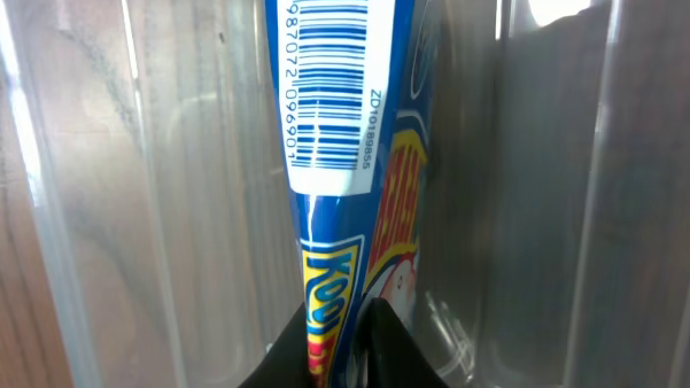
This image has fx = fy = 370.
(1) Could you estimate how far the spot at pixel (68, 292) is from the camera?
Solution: 187 mm.
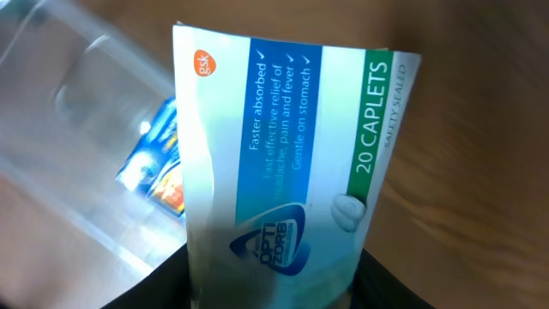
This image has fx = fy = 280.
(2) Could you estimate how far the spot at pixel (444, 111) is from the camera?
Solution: 297 mm.
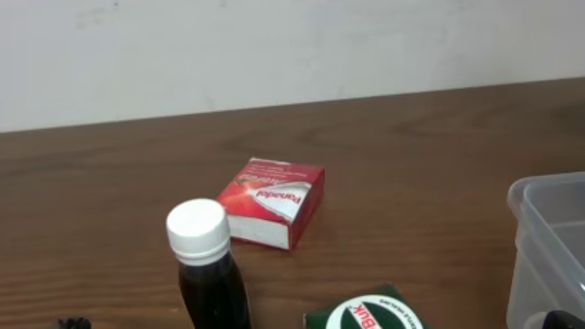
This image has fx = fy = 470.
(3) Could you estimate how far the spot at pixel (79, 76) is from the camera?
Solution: 585 mm.
